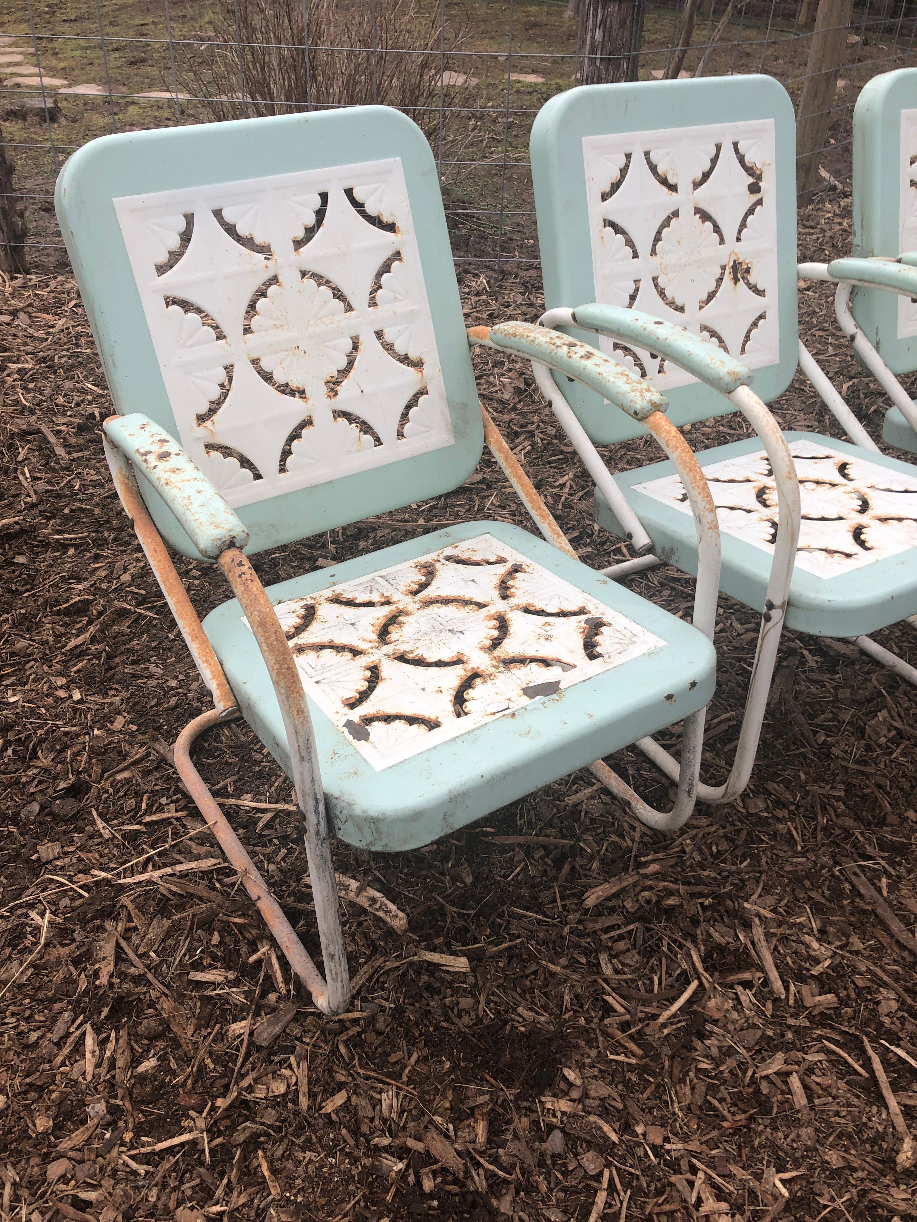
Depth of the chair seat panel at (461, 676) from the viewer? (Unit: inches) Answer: 54.4 inches, roughly.
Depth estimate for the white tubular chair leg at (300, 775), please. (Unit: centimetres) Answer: It's 122.8 centimetres away.
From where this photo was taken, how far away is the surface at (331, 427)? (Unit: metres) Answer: About 1.593 metres from the camera.
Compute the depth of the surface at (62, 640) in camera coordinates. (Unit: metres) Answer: 2.025 metres, roughly.
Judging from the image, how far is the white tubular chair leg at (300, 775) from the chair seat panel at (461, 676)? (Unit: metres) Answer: I get 0.229 metres.
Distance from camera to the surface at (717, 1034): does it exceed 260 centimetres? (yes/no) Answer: No
